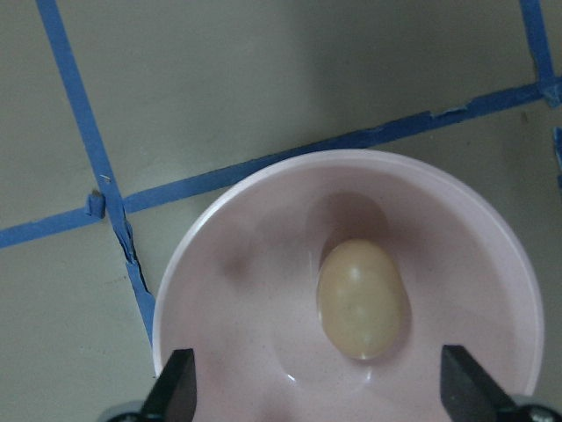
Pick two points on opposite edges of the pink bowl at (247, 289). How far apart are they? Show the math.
True size: about 14.1 cm
Opposite edges: (161, 286), (537, 286)
Apparent size = 537 - 161 = 376 px
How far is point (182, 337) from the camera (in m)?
0.168
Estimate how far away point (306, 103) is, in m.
0.209
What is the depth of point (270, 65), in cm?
20.7
